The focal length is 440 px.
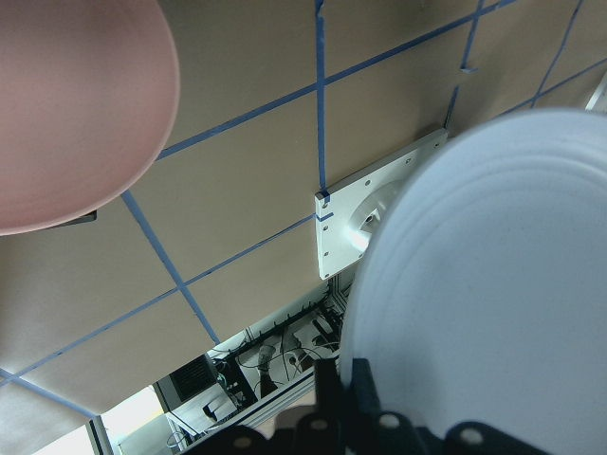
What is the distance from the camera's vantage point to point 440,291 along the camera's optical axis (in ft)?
0.686

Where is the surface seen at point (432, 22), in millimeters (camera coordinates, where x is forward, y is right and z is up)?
(528, 151, 249)

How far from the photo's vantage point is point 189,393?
1.659 metres

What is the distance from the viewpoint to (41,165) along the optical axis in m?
0.256

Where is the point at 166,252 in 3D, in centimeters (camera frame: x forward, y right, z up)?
(55.6, -17.6, -2.9)

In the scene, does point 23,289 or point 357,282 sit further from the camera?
point 23,289

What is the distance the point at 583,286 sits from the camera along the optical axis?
0.774ft

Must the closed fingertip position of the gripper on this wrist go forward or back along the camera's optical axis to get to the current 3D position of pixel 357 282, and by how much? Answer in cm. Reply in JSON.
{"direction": "forward", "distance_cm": 2.3}

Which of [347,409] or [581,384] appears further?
[581,384]

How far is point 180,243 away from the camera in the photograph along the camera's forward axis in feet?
1.830

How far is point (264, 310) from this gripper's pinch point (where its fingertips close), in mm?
682

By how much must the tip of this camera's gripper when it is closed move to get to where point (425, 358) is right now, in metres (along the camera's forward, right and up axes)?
(0.035, 0.040, 0.000)

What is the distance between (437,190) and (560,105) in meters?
0.913

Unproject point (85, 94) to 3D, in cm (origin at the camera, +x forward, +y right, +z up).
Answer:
(27.9, -14.0, 8.6)

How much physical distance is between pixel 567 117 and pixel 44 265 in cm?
48.2

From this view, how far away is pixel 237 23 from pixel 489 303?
12.46 inches

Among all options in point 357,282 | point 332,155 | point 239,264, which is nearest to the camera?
point 357,282

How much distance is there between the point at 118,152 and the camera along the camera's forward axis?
264mm

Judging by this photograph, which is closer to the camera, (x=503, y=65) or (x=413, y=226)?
(x=413, y=226)

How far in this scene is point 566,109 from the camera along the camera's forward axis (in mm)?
190

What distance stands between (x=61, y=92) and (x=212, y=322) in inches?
21.01

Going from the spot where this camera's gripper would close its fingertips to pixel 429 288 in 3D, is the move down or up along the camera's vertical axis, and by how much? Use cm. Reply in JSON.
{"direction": "up", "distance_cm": 3.0}

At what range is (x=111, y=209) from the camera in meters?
0.460

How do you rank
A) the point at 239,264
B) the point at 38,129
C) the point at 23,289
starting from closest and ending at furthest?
the point at 38,129
the point at 23,289
the point at 239,264

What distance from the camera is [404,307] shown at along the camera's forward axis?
7.70 inches

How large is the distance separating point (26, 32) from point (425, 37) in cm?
43.6

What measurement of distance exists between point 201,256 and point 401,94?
35.0 centimetres
